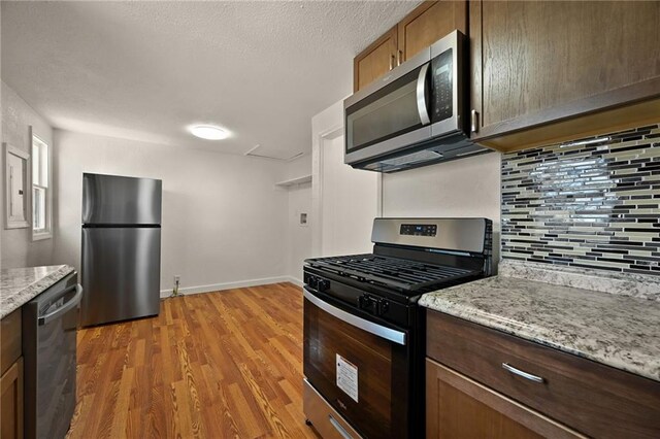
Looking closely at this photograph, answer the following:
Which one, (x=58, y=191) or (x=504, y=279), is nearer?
(x=504, y=279)

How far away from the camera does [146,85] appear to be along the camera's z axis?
2164 millimetres

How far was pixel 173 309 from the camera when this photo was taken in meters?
3.53

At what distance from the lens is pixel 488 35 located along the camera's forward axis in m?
1.03

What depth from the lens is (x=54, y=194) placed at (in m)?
3.29

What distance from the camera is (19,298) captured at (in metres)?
0.97

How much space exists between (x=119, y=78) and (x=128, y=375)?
2.24 metres

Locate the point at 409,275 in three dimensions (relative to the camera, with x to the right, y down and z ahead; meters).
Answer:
(0.33, 0.23, 1.12)

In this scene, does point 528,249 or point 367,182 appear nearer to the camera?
point 528,249

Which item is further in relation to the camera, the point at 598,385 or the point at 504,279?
the point at 504,279

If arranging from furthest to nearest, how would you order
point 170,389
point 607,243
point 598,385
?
point 170,389 > point 607,243 > point 598,385

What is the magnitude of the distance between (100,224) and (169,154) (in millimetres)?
1407

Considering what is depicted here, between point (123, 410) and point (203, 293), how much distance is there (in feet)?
8.77

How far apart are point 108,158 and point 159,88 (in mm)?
2066

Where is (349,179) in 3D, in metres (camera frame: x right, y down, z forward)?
(0.17, -0.35, 2.42)

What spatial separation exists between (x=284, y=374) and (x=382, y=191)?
5.12ft

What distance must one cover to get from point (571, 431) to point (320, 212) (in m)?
2.11

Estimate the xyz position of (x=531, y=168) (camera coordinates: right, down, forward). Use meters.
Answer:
(0.89, -0.22, 1.20)

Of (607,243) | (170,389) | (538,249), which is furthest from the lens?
(170,389)

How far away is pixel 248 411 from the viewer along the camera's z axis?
1.68 m

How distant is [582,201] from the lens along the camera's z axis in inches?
41.8

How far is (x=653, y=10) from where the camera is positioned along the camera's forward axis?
70cm

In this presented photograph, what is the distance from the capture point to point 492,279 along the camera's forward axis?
118cm
